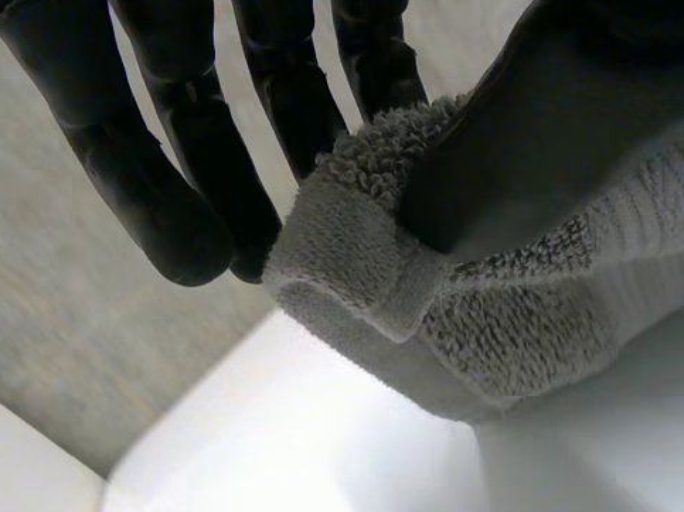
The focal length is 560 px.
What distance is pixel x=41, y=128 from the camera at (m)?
0.573 meters.

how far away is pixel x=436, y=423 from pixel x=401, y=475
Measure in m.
0.035 meters.

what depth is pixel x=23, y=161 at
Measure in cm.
57.4 centimeters.

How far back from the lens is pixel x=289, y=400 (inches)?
17.6 inches.

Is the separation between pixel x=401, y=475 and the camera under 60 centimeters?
Yep.

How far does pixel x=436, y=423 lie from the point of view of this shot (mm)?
301 millimeters.

